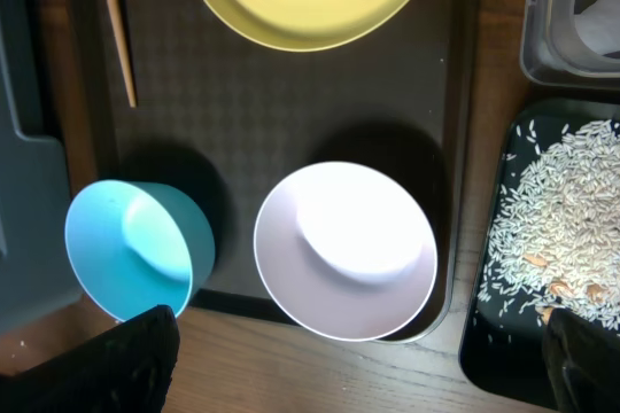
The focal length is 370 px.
**Question:** If one sentence says the light-blue bowl @ x=138, y=230 is not left of centre and another says the light-blue bowl @ x=138, y=230 is not right of centre, which sentence is wrong, the first or the second?
**Answer:** the first

**Question:** Which side of the image centre is crowded by the light-blue bowl @ x=138, y=230, right or left?
**Answer:** left

